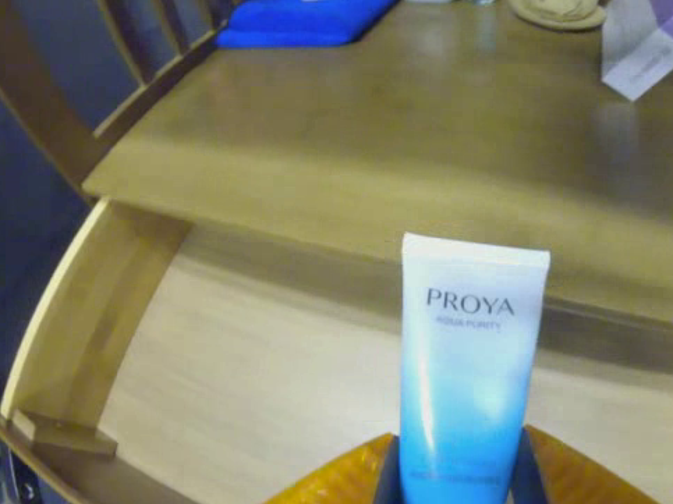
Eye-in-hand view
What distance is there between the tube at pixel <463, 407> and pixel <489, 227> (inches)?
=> about 4.4in
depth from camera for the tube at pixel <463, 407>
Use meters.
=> about 0.113m
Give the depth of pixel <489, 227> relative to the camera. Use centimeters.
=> about 19.8cm
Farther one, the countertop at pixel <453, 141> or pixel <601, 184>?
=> the countertop at pixel <453, 141>
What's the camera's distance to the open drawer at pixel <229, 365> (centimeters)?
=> about 30.7cm
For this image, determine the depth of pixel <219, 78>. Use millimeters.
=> about 337mm
